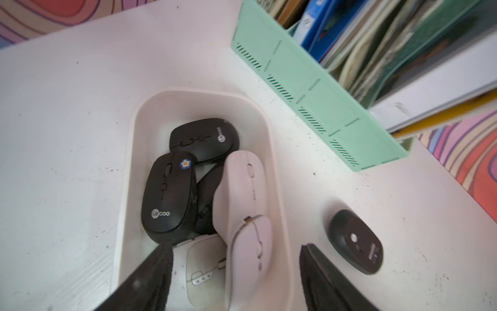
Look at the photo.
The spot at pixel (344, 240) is 3 cm above the table.
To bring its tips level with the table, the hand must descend 15 cm.
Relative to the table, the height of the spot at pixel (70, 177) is 0 cm.
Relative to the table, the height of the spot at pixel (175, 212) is 5 cm.
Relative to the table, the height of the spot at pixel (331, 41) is 9 cm.
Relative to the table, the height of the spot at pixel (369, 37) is 13 cm.
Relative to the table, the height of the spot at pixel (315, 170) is 0 cm.
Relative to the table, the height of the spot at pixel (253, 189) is 6 cm.
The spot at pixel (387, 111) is 10 cm above the table.
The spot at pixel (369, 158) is 4 cm above the table.
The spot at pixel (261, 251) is 7 cm above the table.
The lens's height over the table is 25 cm.
